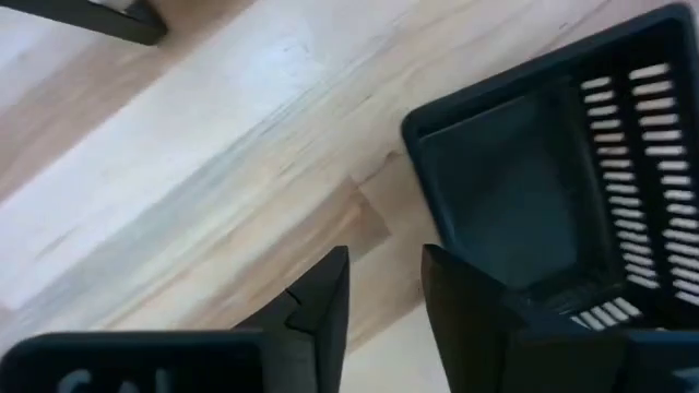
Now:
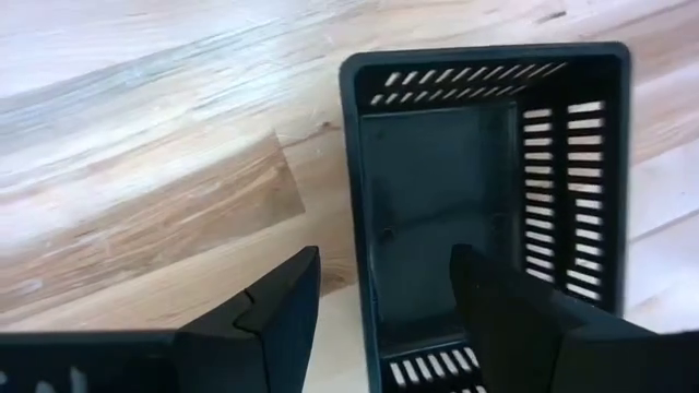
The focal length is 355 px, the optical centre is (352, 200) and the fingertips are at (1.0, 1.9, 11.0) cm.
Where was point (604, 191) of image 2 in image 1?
[687, 152]
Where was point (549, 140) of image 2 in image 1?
[615, 107]
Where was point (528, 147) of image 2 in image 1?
[593, 117]
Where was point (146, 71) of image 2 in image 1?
[233, 157]
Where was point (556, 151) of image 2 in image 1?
[625, 118]
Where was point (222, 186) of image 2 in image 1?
[316, 233]
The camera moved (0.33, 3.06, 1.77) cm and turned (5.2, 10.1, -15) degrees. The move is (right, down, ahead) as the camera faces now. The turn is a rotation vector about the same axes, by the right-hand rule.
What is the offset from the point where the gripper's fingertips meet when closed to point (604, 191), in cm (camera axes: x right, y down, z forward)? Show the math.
In image 1: (687, 152)
Lens distortion: small
Corrected for the turn = (687, 152) rotated by (-5.2, -10.1, 15) degrees = (583, 258)
Shift in y = 258 - 191 = 67 px
Pixels from centre = 258 - 200 = 58 px
Depth = (focal length * move down - pixels from centre * move ahead) / shift = (355 * 3.06 - 58 * 1.77) / 67 = (1086.3 - 102.66) / 67 = 983.64 / 67 = 14.7 cm
Right of the camera: about 10.6 cm
Down from the camera: about -0.4 cm
Offset = (right, down, depth) - fingertips = (10.6, -0.4, 14.7) - (1.0, 1.9, 11.0) = (9.6, -2.3, 3.7) cm
Between the fingers? no
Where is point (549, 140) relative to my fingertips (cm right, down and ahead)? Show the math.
In image 1: (615, 107)
Lens distortion: small
Corrected for the turn = (615, 107) rotated by (-5.2, -10.1, 15) degrees = (536, 203)
Shift in y = 203 - 140 = 63 px
Pixels from centre = 203 - 200 = 3 px
Depth = (focal length * move down - pixels from centre * move ahead) / shift = (355 * 3.06 - 3 * 1.77) / 63 = (1086.3 - 5.31) / 63 = 1080.99 / 63 = 17.2 cm
Right of the camera = (x - centre x) * depth / focal length = (549 - 352) * 17.2 / 355 = 9.5 cm
Down from the camera = (y - centre y) * depth / focal length = (140 - 200) * 17.2 / 355 = -2.9 cm
Offset = (right, down, depth) - fingertips = (9.5, -2.9, 17.2) - (1.0, 1.9, 11.0) = (8.5, -4.8, 6.2) cm
Between the fingers? no
